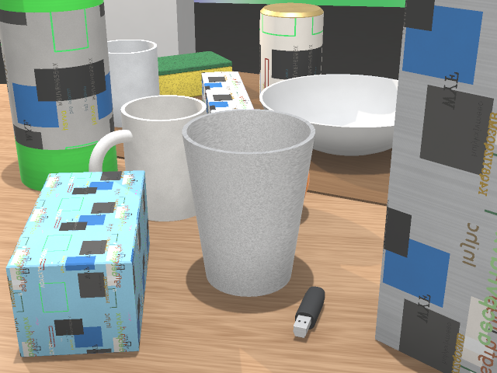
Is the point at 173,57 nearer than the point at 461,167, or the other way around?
the point at 461,167

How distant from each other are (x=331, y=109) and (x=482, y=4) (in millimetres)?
460

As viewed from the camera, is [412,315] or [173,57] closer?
[412,315]

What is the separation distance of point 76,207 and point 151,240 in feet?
0.318

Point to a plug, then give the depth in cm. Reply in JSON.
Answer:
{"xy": [308, 311], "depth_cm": 42.1}

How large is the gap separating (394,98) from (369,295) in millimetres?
348

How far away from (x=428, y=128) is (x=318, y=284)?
6.42 inches

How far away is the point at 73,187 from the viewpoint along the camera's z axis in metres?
0.469

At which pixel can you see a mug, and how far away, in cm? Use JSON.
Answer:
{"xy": [156, 151], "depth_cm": 53.3}

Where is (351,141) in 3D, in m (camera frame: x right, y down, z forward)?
(0.094, -0.041, 0.634)

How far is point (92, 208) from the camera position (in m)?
0.440

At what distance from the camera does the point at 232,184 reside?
415 millimetres

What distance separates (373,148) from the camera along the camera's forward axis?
64.8cm

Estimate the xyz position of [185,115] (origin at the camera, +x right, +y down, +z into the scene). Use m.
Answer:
(-0.053, -0.060, 0.584)

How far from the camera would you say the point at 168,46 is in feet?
6.576

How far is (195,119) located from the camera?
46.0 cm

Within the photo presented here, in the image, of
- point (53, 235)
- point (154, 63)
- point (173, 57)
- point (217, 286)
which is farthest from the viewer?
point (173, 57)

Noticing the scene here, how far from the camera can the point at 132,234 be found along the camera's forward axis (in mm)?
409

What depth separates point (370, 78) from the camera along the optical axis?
0.772 m
